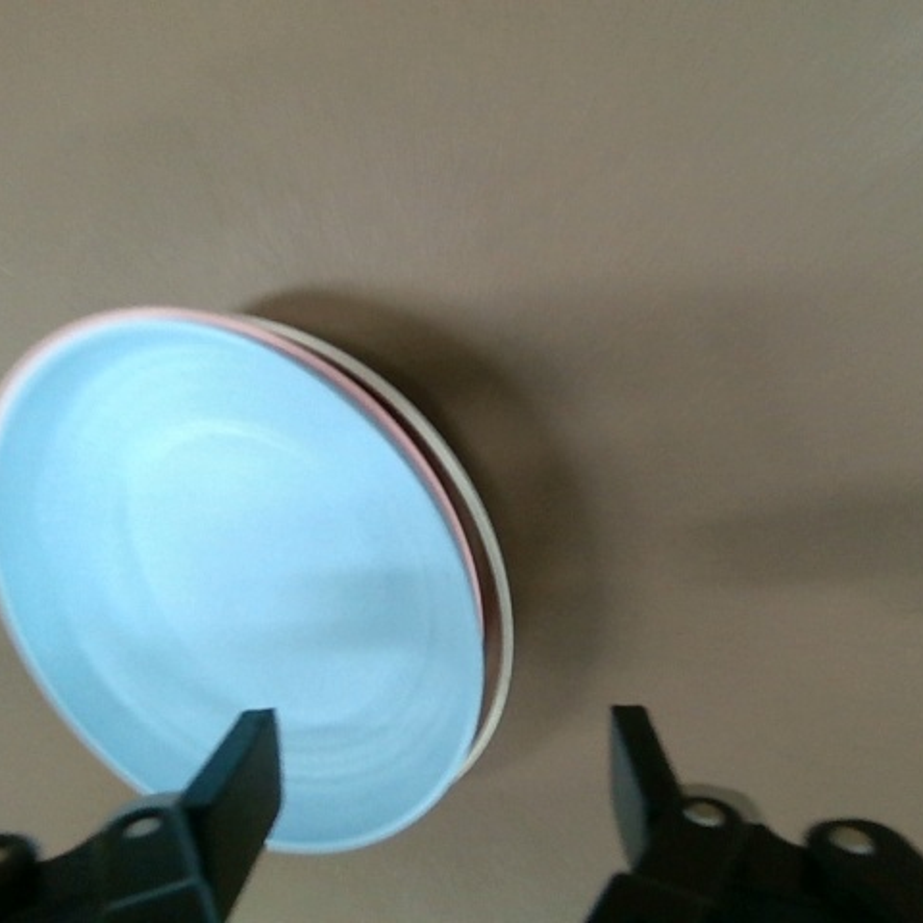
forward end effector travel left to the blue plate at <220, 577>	10.8 centimeters.
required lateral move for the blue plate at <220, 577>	Left.
